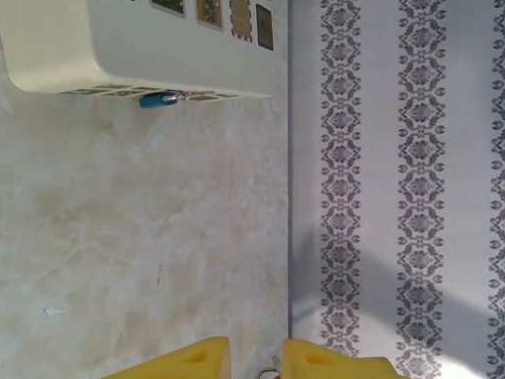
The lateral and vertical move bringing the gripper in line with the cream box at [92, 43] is 9 cm left and 6 cm up.
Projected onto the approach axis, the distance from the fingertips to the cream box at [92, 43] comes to 16 cm.
